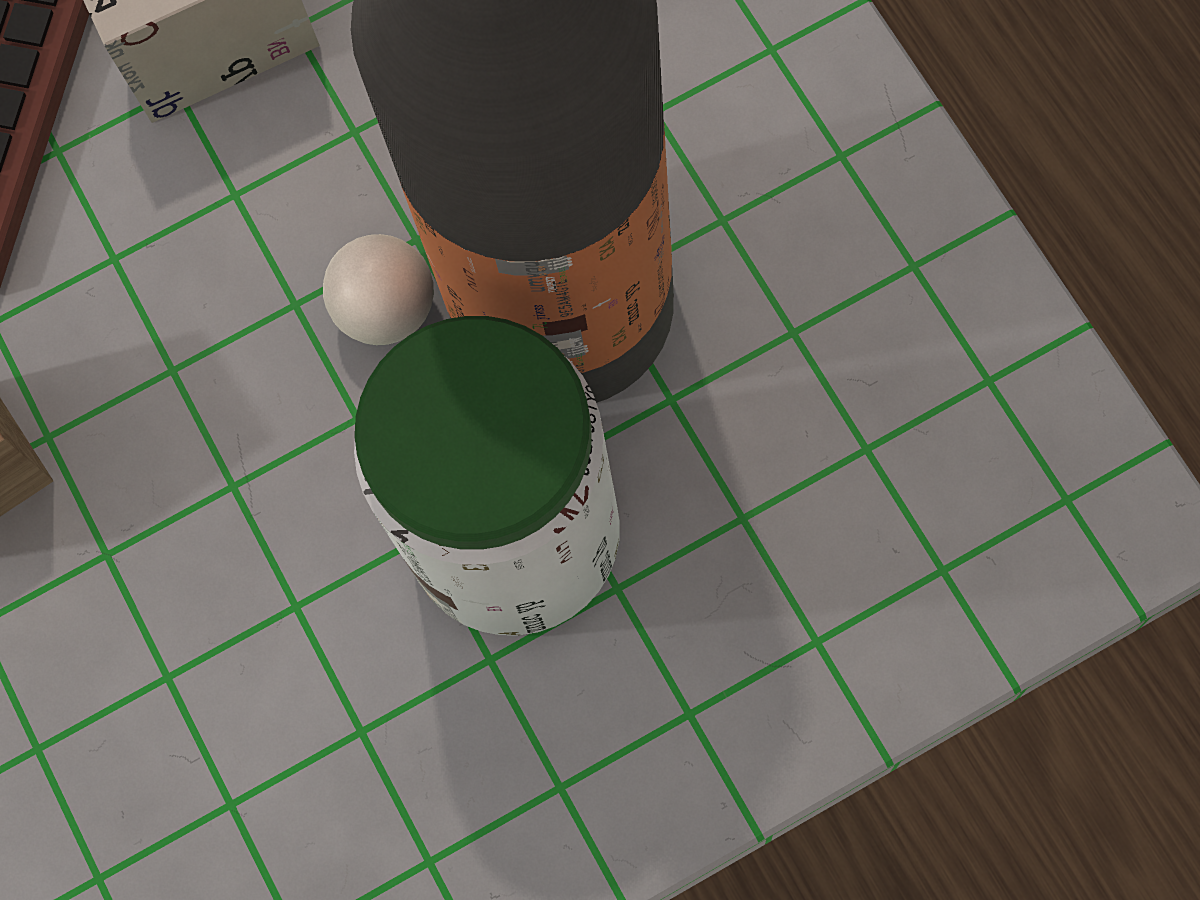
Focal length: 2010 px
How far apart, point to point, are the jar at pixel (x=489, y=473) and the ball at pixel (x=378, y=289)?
15.4 centimetres
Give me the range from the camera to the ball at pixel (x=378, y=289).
76.0 centimetres
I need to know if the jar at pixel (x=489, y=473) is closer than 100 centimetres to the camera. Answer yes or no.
yes
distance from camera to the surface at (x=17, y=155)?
81.4 centimetres
